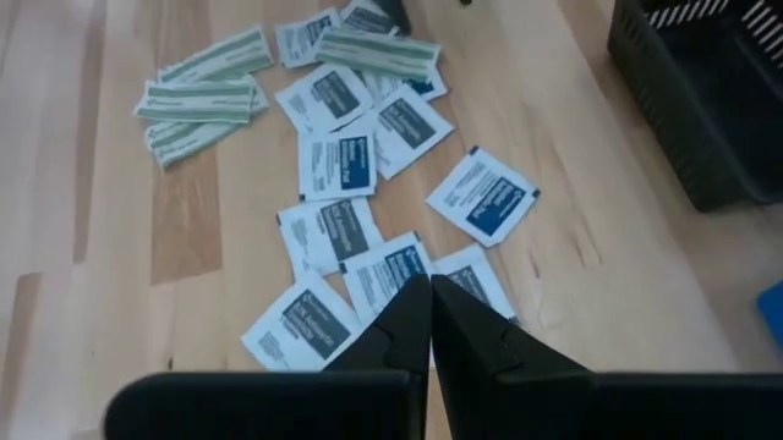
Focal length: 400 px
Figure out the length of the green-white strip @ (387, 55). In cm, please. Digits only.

8.6

